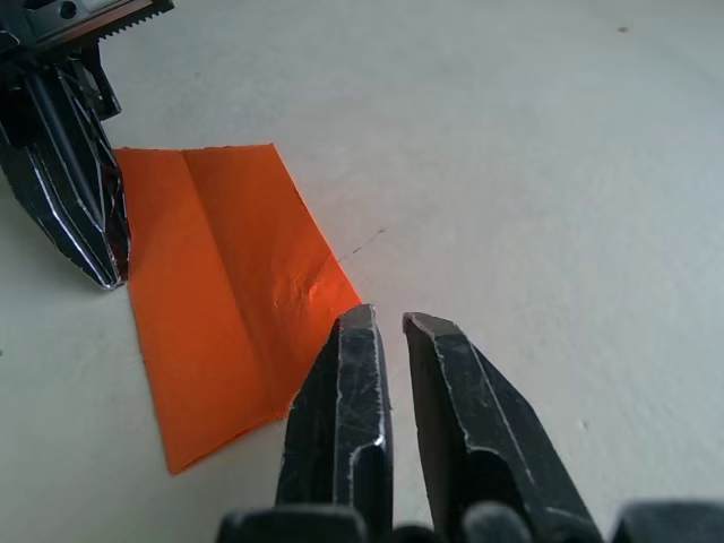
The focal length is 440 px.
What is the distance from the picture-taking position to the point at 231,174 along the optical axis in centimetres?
16.9

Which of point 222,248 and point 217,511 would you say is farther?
point 222,248

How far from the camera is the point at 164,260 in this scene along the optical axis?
0.513 feet

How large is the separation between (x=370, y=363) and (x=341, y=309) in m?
0.063

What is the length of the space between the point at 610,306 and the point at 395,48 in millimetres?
137

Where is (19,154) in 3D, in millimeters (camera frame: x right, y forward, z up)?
(-109, 139, 36)

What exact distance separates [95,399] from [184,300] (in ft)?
0.128

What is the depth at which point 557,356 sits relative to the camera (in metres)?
0.119

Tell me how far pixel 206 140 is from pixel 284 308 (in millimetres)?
92

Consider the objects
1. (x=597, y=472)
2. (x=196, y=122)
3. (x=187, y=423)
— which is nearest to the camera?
(x=597, y=472)

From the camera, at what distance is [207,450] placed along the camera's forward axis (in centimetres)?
12.2

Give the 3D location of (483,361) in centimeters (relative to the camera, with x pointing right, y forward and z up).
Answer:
(2.0, 7.3, -1.5)

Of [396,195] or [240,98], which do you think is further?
[240,98]

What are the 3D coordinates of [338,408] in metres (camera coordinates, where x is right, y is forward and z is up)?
(-0.004, 0.064, -0.020)

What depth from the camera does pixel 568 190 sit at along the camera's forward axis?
14.2 cm

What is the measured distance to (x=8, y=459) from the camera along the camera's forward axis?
126 mm

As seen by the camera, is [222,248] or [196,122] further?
[196,122]

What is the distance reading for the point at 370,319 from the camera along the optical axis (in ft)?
0.280

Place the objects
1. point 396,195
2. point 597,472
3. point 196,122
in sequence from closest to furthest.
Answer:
point 597,472, point 396,195, point 196,122

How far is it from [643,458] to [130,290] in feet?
0.525

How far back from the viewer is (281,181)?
0.540ft

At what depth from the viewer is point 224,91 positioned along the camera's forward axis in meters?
0.203

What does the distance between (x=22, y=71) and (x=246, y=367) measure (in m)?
0.118
